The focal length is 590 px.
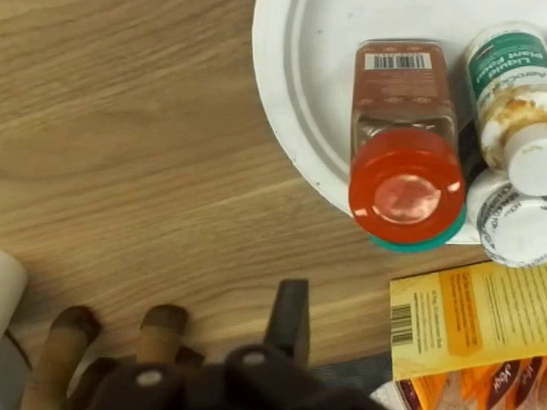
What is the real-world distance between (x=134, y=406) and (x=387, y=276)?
30.3 centimetres

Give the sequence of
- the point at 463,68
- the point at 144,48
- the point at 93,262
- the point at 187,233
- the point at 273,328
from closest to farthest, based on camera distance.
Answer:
the point at 273,328
the point at 463,68
the point at 144,48
the point at 187,233
the point at 93,262

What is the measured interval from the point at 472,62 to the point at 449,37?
21 mm

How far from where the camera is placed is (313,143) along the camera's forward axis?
31.3 centimetres

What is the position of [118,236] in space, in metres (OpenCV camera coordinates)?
(-0.099, 0.021, 0.400)

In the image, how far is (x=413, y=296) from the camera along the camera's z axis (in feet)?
1.21

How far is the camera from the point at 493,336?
1.053ft

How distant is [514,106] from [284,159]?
0.15m

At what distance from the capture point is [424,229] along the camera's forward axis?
0.21 m

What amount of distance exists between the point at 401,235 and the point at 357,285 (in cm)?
18.6

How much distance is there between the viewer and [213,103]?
0.33 m

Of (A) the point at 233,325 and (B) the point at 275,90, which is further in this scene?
(A) the point at 233,325

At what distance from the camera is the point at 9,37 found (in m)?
0.32

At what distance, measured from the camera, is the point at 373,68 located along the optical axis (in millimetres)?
259

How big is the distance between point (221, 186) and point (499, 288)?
0.18m

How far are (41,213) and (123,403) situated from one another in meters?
0.32

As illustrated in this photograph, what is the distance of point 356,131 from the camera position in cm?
22.7

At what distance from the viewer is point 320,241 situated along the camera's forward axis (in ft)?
1.24

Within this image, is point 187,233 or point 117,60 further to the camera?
point 187,233

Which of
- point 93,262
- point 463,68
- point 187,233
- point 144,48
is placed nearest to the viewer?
point 463,68

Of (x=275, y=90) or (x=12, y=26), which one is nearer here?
(x=275, y=90)

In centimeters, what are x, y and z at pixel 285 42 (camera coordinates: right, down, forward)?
(0.6, -7.6, 27.9)

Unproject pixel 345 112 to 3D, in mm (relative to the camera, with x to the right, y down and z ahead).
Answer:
(39, -50, 313)
